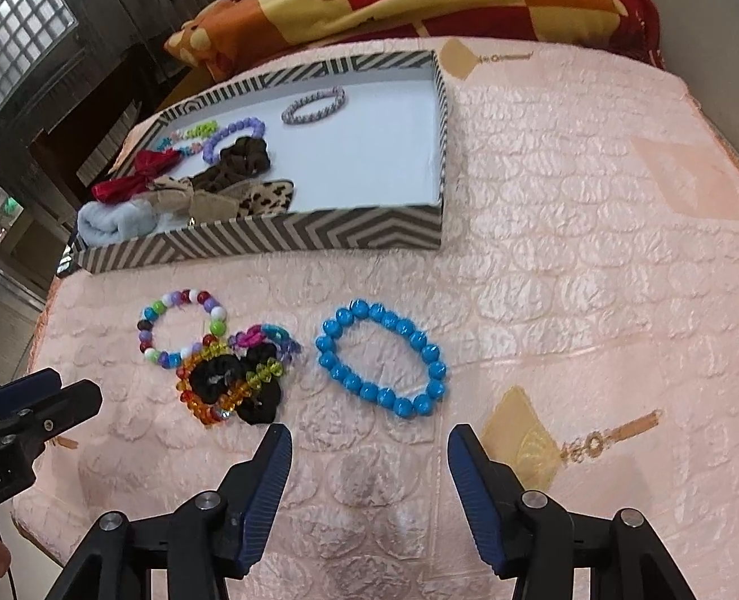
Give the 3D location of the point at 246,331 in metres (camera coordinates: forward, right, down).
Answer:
(0.183, -0.067, 0.016)

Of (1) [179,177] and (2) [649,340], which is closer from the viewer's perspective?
(2) [649,340]

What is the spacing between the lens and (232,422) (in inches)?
6.60

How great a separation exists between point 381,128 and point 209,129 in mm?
190

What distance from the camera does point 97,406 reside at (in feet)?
0.41

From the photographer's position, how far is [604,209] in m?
0.19

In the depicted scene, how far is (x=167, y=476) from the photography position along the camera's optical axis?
0.16 m

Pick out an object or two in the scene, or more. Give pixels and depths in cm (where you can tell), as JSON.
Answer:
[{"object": "multicoloured bead bracelet", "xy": [181, 328]}, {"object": "striped tray", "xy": [304, 232], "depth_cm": 19.2}, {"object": "blue bead bracelet", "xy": [381, 365]}, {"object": "pink quilted cloth", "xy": [614, 225], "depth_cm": 18.7}]

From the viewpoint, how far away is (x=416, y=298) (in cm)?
18.4

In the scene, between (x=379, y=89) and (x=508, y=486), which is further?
(x=379, y=89)

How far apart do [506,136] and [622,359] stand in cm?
18.6

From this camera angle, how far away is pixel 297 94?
323 millimetres

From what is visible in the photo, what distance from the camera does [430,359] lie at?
0.16m

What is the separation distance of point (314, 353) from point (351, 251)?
0.216ft

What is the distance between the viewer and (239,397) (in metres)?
0.16

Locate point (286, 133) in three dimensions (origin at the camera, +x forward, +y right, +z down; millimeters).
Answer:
(286, -74, -154)

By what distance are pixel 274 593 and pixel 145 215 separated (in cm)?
29.1

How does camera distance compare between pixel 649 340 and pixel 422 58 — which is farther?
pixel 422 58
